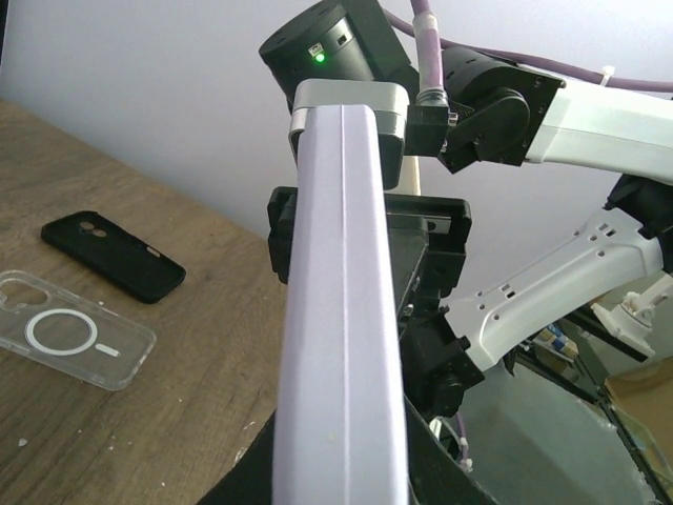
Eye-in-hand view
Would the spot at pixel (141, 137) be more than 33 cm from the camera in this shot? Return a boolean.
True
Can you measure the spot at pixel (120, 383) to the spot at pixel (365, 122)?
Approx. 35.5 cm
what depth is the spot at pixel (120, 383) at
Approx. 36.3 cm
